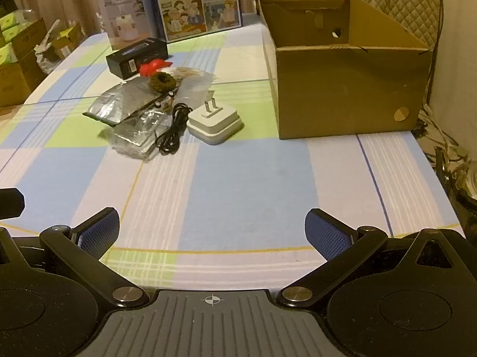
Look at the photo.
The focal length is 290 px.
Does the white plug adapter stretch wider than 4 centimetres? Yes or no?
yes
please estimate depth for the cardboard box at (346, 70)
Answer in a sentence.
The cardboard box at (346, 70) is at a depth of 31.4 centimetres.
Quick check: how far is the cardboard box at (346, 70) from the white plug adapter at (211, 122)? Answer in a sentence.
A string stretched from the cardboard box at (346, 70) to the white plug adapter at (211, 122) would measure 19.3 centimetres.
From where this photo was taken, how far away is the white plug adapter? Answer in a sentence.
Along the camera's viewing axis, the white plug adapter is 39.9 centimetres out.
